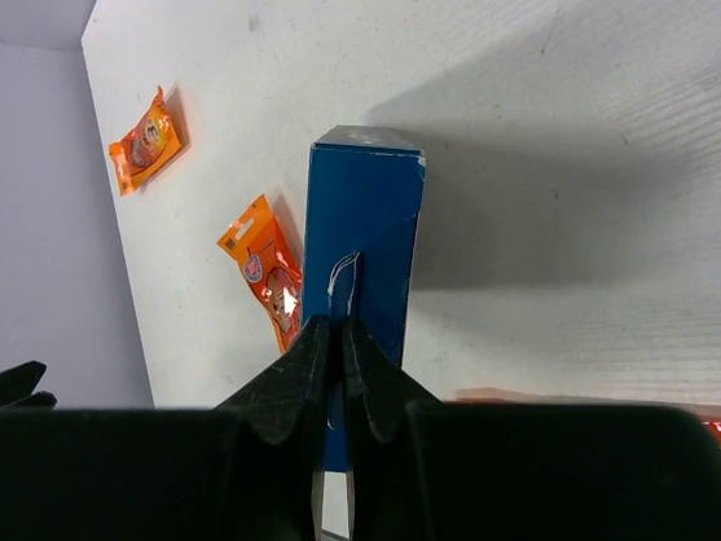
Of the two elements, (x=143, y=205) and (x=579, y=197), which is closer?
(x=579, y=197)

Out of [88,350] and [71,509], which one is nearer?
[71,509]

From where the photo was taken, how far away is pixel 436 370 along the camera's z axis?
325mm

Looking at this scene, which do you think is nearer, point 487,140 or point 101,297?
point 487,140

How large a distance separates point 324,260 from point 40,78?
872 millimetres

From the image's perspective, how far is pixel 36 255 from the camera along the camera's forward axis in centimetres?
74.3

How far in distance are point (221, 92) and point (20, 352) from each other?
514 millimetres

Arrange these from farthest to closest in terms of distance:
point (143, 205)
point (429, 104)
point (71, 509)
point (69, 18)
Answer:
point (69, 18) > point (143, 205) > point (429, 104) > point (71, 509)

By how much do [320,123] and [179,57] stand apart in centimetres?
26.2

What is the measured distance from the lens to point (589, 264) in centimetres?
24.2

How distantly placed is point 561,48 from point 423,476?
25.1cm

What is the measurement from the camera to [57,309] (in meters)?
0.75

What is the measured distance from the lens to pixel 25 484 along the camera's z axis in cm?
3.0

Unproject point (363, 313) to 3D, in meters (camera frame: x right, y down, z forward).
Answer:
(0.001, 0.013, 0.154)

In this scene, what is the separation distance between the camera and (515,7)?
248 millimetres

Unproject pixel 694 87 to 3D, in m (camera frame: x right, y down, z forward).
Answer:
(0.130, -0.072, 0.200)

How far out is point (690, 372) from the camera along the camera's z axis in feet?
0.71

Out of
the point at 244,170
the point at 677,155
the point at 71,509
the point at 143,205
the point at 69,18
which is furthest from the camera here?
the point at 69,18

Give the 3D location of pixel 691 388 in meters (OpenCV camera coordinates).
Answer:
(0.138, 0.049, 0.218)

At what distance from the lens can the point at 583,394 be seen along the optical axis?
254 millimetres

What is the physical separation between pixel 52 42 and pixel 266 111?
0.60 m

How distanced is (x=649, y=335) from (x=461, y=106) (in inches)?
5.83

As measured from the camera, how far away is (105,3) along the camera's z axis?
685mm
